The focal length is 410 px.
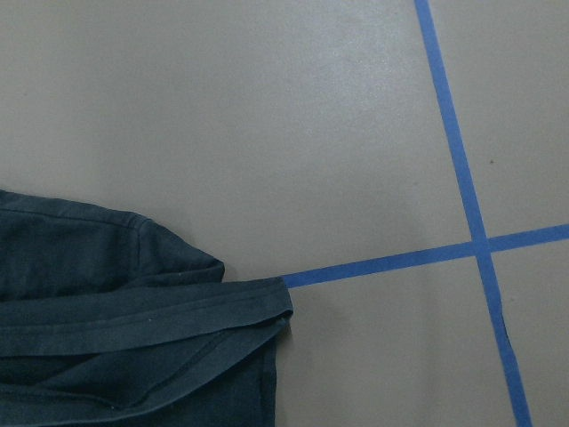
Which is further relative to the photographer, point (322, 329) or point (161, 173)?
point (161, 173)

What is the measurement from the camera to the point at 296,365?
0.932 ft

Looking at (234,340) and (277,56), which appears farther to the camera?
(277,56)

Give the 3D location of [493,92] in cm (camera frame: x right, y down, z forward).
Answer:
(15.1, -8.7, 29.8)

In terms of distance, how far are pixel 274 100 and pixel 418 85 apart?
0.108 meters

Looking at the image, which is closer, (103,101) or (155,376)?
(155,376)

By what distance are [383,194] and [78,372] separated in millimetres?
245

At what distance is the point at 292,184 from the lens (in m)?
0.303

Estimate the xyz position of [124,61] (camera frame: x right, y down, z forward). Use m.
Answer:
(-0.130, -0.122, 0.333)

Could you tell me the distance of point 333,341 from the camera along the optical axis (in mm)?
284

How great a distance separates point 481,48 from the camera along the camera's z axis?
0.998 ft

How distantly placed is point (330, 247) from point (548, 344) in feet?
0.513

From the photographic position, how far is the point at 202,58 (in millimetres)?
326

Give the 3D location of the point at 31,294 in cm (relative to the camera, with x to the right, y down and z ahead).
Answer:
(-19.0, 6.2, 30.6)

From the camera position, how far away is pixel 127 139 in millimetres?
323

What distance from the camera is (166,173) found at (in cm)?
31.5

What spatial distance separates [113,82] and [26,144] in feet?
0.285

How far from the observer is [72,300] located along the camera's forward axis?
29.3cm

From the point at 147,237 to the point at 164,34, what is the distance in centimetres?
16.7

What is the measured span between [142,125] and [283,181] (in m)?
0.121

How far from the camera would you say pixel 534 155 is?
11.37 inches
